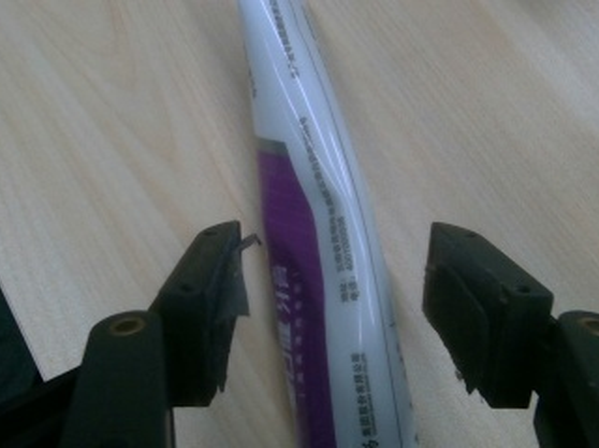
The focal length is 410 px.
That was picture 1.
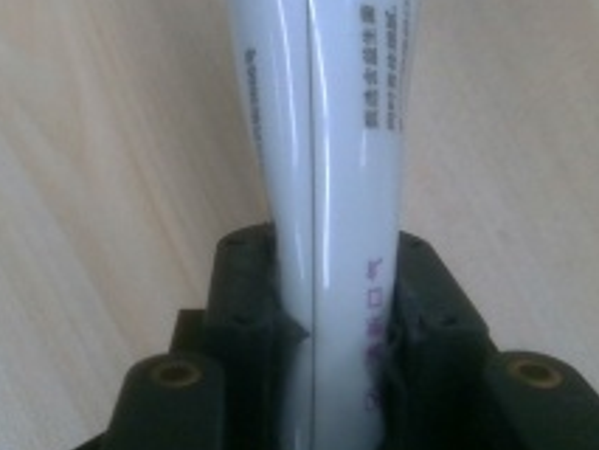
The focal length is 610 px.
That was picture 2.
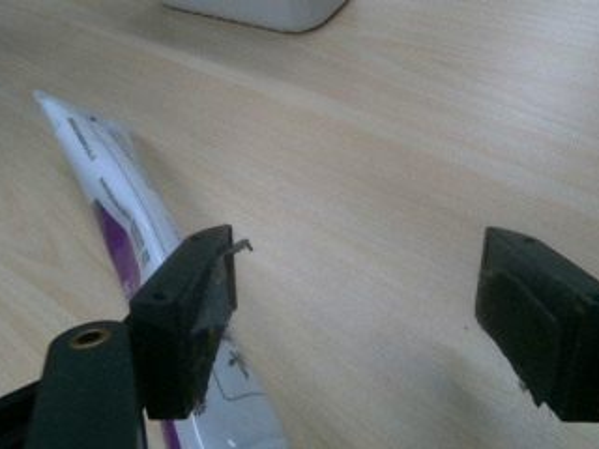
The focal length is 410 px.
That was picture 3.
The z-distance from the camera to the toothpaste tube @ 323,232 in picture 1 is 3.9 inches.
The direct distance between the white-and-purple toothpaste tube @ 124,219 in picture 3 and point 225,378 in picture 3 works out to 2.7 inches.
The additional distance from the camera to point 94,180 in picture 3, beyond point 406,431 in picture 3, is 1.4 inches.
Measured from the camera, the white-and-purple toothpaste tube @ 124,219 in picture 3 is 5.6 inches away.
